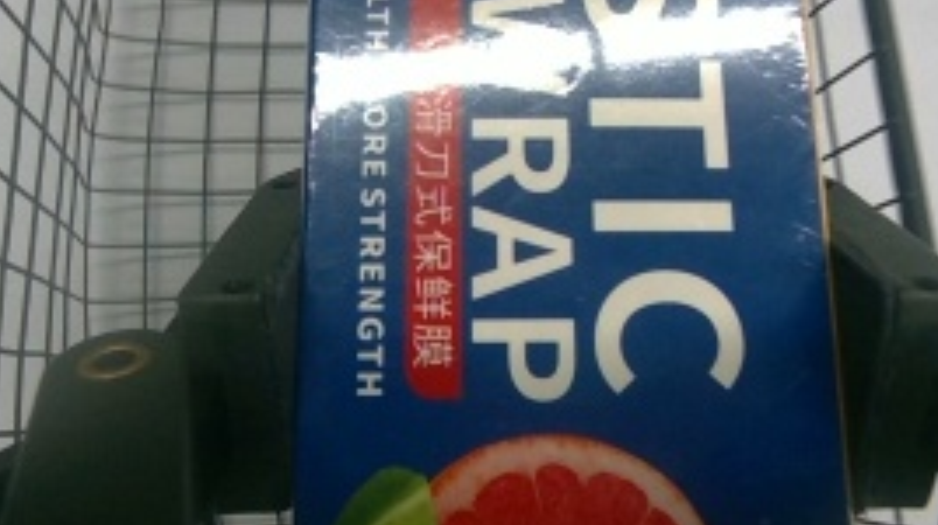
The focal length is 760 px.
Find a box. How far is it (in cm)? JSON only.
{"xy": [572, 498], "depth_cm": 6.0}
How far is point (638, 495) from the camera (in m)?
0.06
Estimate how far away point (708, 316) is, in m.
0.06
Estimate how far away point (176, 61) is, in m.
0.19
